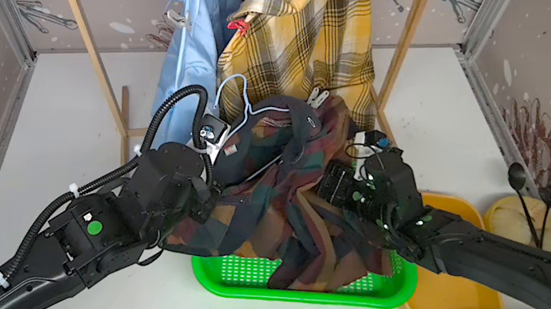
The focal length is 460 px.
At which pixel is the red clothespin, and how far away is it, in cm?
(243, 26), 69.5 cm
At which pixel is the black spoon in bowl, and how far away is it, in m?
(517, 172), 0.903 m
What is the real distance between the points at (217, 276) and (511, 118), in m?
0.802
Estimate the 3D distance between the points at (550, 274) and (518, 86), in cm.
74.7
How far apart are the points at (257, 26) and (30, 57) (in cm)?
78.1
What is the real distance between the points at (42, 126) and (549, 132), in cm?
111.6
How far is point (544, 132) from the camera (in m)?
1.008
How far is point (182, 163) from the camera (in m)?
0.519
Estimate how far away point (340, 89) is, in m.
1.051
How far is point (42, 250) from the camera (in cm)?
46.9
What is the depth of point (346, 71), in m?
1.056
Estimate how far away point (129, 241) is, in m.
0.486
